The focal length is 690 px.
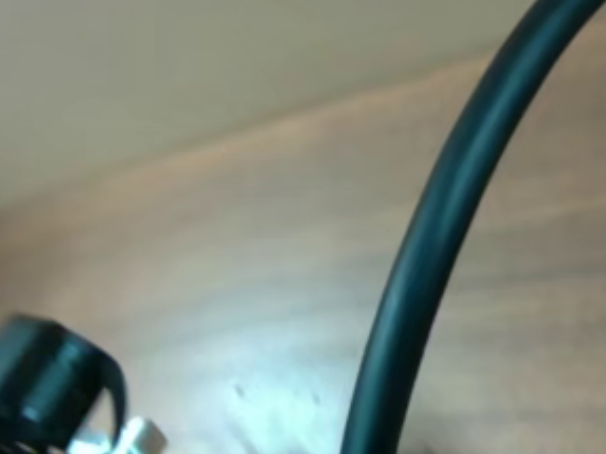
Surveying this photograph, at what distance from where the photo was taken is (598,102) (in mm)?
535

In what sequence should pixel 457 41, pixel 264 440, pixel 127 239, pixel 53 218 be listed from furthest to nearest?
pixel 53 218 → pixel 127 239 → pixel 457 41 → pixel 264 440

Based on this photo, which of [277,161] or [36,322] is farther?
[277,161]

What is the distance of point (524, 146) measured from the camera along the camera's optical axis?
55.6 centimetres

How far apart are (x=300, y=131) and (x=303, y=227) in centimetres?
11.4

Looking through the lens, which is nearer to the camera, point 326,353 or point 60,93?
point 326,353

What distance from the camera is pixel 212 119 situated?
29.90 inches

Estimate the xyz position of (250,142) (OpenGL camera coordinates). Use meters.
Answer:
(-0.055, 0.090, -0.750)

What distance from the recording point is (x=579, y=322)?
467mm

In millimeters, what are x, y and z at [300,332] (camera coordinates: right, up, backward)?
(-1, -93, -600)

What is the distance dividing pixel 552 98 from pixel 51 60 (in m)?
0.48

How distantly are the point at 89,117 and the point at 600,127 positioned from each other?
532 millimetres

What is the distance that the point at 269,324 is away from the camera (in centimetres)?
62.4

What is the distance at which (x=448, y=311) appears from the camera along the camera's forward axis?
20.81 inches

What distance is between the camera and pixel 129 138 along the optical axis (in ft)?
2.65

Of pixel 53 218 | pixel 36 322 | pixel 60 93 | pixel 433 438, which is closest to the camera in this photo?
pixel 36 322

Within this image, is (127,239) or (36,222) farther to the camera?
(36,222)

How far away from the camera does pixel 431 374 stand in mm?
513

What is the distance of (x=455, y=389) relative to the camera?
49.8 centimetres

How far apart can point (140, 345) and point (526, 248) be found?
15.86 inches

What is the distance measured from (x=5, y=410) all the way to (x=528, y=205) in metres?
0.39

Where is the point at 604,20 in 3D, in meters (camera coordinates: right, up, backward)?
(0.255, 0.174, -0.566)

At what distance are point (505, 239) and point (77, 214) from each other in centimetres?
56.1
